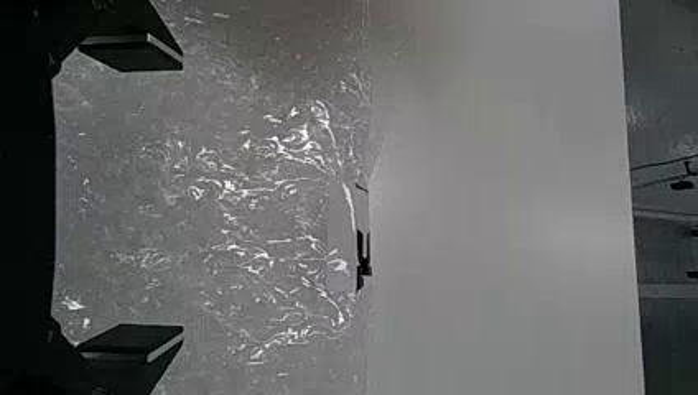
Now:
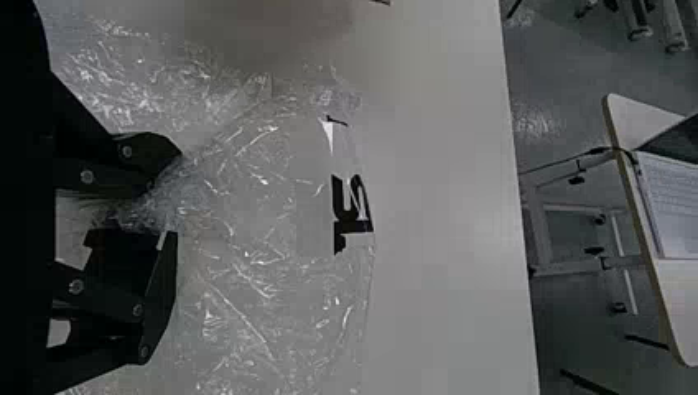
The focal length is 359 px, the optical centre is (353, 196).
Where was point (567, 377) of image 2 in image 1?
out of view
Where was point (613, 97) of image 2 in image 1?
out of view
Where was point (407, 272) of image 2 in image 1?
[473, 320]
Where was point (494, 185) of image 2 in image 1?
[603, 199]
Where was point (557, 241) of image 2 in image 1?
[645, 254]
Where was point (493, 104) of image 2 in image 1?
[605, 86]
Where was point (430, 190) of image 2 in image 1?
[512, 203]
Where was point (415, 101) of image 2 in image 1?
[497, 80]
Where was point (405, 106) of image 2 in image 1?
[483, 86]
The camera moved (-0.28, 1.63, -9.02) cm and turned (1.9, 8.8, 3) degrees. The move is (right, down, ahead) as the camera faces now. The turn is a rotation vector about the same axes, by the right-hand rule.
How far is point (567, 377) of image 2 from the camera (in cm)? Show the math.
Match in image 1: out of view, so can't triangulate
Estimated depth ≈ 148.6 cm
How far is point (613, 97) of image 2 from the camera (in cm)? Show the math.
Match in image 1: out of view, so can't triangulate
Estimated depth ≈ 84.0 cm
